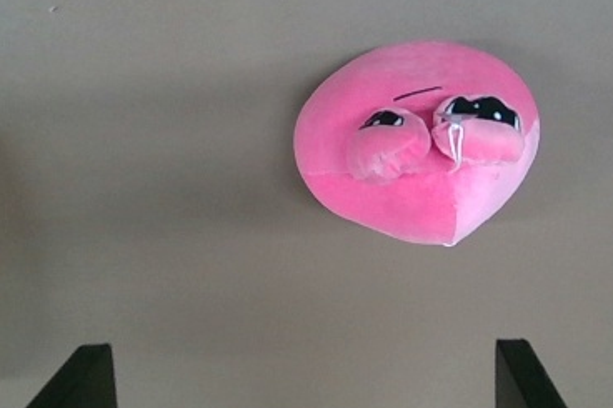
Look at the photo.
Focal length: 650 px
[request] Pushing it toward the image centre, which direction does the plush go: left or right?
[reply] left
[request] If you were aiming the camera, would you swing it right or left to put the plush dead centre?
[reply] right
